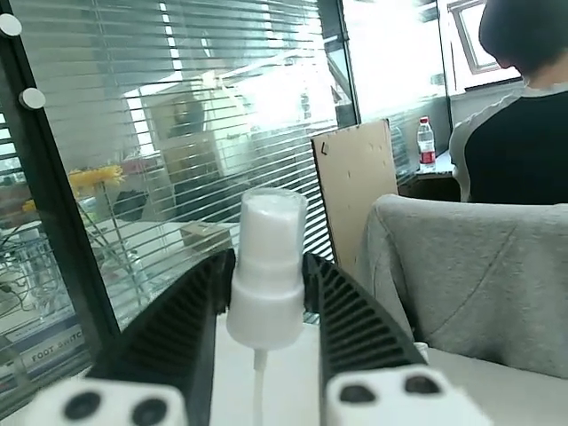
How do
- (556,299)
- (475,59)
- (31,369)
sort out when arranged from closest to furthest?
(556,299)
(31,369)
(475,59)

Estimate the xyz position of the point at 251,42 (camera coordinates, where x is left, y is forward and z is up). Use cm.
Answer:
(10.0, 101.6, 43.3)

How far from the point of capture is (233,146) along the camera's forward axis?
0.958 m

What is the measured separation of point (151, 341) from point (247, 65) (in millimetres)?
998

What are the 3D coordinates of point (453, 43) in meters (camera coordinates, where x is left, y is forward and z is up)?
(-0.944, 2.331, 0.987)

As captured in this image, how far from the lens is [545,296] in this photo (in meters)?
0.407

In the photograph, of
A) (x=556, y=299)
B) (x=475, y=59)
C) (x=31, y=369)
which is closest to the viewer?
(x=556, y=299)

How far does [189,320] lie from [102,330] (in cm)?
67.7

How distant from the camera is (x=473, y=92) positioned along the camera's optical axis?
2347 millimetres

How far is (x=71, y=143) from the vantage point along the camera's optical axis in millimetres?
672

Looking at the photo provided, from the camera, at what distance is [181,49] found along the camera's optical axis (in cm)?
85.1

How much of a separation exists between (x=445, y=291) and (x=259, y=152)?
2.135ft

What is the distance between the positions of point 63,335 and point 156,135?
1.296 ft

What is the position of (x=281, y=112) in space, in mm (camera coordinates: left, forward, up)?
(26, 1090, 275)

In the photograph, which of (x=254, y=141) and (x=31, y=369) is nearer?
(x=31, y=369)

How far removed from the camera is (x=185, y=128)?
0.853 meters

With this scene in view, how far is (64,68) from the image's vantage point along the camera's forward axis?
65.5cm

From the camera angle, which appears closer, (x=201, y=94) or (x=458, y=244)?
(x=458, y=244)

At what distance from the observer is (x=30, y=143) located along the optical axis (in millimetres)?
611

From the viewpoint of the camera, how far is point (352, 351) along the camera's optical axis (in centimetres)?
9.1

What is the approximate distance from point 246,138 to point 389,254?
1.887 ft

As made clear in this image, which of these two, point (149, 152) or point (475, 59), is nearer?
point (149, 152)

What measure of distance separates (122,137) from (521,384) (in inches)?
28.48
